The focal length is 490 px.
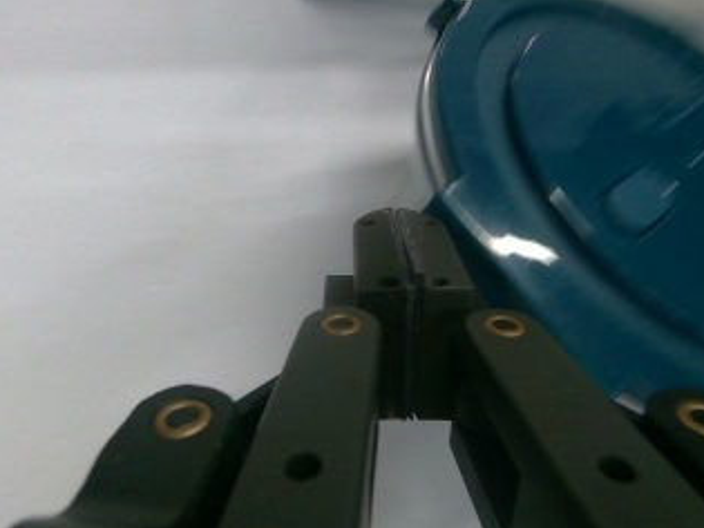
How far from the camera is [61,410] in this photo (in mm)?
117

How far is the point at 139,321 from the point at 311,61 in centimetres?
13.0

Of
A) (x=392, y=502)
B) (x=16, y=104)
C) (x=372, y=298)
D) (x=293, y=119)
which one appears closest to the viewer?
(x=372, y=298)

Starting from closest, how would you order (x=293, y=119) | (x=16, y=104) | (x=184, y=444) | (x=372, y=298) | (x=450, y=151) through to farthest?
(x=184, y=444) → (x=372, y=298) → (x=450, y=151) → (x=16, y=104) → (x=293, y=119)

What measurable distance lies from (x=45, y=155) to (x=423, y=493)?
0.148 metres

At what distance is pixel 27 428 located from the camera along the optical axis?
11.3 centimetres

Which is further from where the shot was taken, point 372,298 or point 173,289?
point 173,289

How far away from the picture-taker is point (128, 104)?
16.6 centimetres

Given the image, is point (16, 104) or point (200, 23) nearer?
point (16, 104)

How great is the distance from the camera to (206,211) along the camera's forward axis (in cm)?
15.5

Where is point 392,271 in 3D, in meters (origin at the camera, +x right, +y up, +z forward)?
(0.007, -0.001, 0.089)

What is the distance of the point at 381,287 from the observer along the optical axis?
8.5 cm

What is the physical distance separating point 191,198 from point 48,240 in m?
0.041

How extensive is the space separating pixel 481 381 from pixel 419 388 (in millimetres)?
19

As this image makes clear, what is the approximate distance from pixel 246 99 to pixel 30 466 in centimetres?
13.4

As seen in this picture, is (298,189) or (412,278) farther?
(298,189)

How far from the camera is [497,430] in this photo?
2.53 inches

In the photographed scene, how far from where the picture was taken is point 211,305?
0.460ft

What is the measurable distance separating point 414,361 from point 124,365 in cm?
8.1

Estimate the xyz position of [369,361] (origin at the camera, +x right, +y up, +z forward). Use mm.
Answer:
(3, -14, 69)

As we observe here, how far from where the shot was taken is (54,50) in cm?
16.8

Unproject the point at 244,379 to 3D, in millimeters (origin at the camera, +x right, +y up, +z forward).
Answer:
(-29, -31, 133)

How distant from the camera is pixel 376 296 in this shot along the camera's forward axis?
0.084 meters
